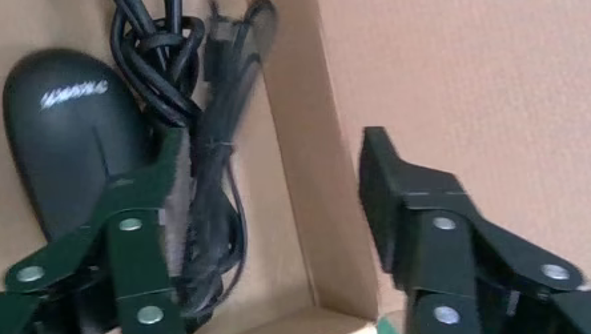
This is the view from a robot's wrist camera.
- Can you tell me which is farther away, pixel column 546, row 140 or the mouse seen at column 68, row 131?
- Pixel column 546, row 140
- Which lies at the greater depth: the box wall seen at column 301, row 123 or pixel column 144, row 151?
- The box wall seen at column 301, row 123
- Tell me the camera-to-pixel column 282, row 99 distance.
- About 34.7 centimetres
